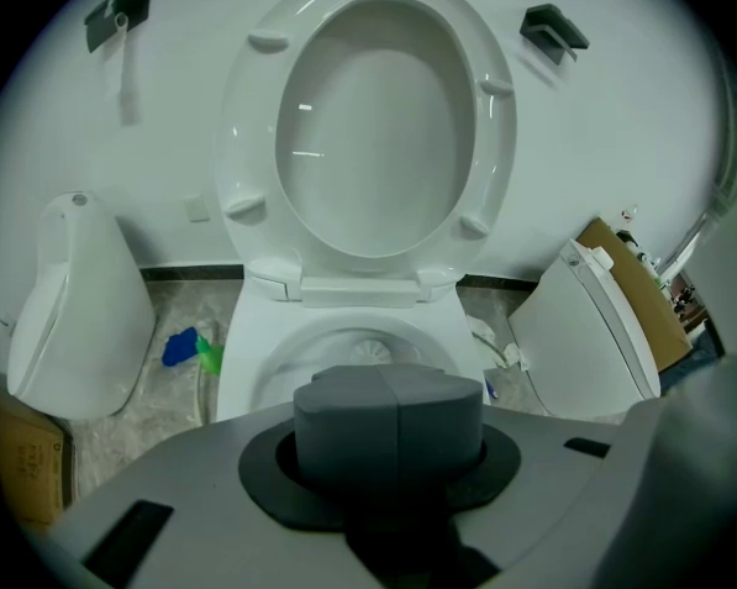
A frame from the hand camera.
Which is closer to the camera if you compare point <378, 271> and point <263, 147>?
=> point <263, 147>
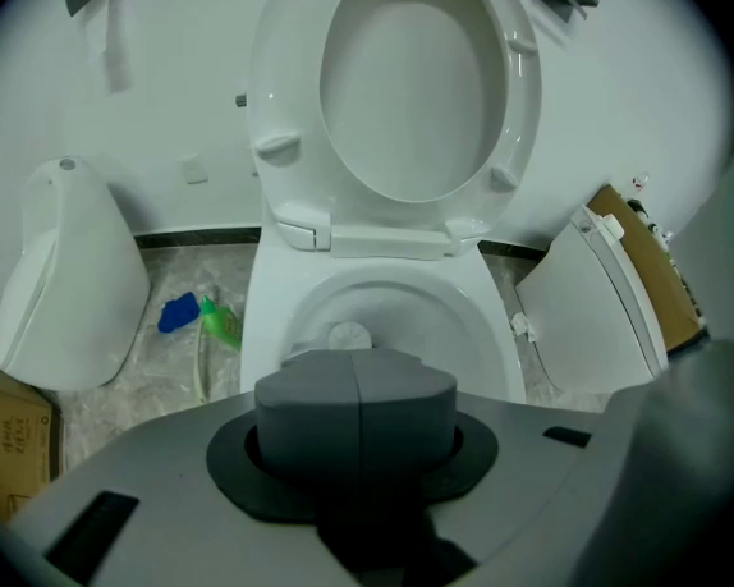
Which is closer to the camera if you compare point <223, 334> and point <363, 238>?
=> point <363, 238>
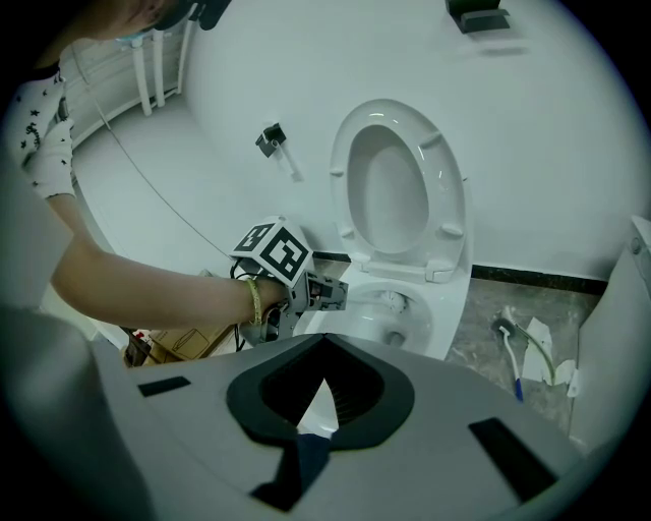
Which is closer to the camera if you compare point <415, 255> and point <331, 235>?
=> point <415, 255>
